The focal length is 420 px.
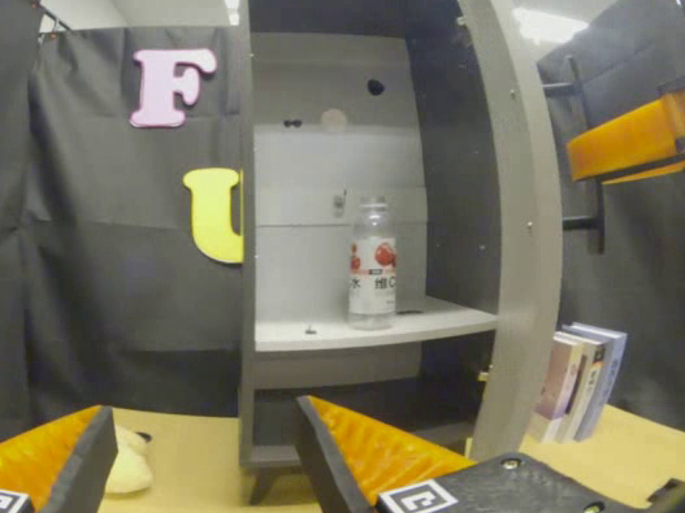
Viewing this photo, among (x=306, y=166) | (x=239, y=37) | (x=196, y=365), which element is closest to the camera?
(x=239, y=37)

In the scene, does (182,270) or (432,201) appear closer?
(432,201)

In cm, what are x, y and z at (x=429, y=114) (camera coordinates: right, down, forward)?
(19.8, -31.7, 81.4)

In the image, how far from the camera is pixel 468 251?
2.392 feet

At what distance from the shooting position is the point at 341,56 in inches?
32.51

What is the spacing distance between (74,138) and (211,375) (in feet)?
3.43

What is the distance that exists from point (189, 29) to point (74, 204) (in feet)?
3.22

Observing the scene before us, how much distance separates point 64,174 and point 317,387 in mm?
1081

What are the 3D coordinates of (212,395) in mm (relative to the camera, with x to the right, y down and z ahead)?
(-386, 531, 1258)

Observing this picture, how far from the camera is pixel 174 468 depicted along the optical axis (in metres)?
0.71

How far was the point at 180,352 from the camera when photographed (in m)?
1.24

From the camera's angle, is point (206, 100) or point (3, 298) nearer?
point (3, 298)

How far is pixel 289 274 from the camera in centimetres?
83.2

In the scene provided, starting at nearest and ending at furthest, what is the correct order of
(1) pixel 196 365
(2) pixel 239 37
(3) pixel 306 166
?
(2) pixel 239 37
(3) pixel 306 166
(1) pixel 196 365

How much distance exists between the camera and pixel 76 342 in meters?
1.14

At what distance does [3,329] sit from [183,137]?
0.99 metres

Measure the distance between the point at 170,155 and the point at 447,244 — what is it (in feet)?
3.37

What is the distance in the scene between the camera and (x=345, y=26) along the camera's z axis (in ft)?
2.50

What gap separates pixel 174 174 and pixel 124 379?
827 mm

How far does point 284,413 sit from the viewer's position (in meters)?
0.75

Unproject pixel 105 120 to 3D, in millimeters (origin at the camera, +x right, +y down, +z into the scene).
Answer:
(-834, -555, 1239)

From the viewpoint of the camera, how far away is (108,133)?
4.043 feet
